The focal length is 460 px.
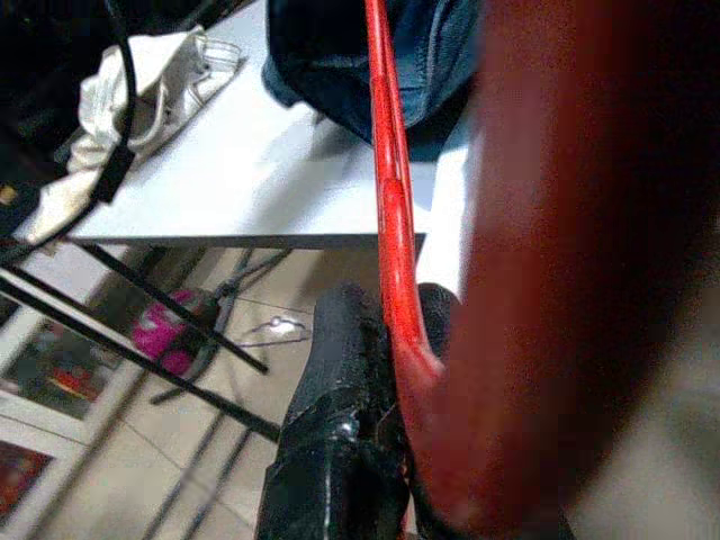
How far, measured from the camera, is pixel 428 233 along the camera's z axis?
0.233 meters

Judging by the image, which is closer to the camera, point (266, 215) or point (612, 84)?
point (612, 84)

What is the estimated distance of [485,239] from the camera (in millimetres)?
57

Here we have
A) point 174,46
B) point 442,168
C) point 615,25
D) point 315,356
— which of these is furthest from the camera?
point 174,46

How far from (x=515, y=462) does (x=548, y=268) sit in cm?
2.4

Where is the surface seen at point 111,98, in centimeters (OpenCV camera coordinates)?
(-34.3, -23.7, 61.6)

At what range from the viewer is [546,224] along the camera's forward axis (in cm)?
5.2

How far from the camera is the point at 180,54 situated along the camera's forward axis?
0.636 metres

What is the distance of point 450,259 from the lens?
21.1cm

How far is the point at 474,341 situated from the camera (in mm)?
59

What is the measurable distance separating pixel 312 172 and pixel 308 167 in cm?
1.2

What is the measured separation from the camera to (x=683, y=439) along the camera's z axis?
0.127 metres

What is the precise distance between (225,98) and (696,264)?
26.60 inches

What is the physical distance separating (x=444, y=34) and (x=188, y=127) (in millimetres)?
520

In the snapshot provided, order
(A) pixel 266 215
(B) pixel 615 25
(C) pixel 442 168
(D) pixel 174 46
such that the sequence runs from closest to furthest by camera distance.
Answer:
(B) pixel 615 25
(C) pixel 442 168
(A) pixel 266 215
(D) pixel 174 46

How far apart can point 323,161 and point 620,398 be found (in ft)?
1.082

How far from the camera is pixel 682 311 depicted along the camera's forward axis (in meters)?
0.066

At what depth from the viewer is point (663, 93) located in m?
0.050

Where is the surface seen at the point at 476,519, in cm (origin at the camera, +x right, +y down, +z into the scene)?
(1.5, 3.2, 5.8)

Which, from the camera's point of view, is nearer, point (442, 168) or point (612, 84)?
point (612, 84)

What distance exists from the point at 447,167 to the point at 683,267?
0.205m

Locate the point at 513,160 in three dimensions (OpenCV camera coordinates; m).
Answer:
(0.018, -0.013, 0.053)

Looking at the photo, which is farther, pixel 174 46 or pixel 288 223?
pixel 174 46
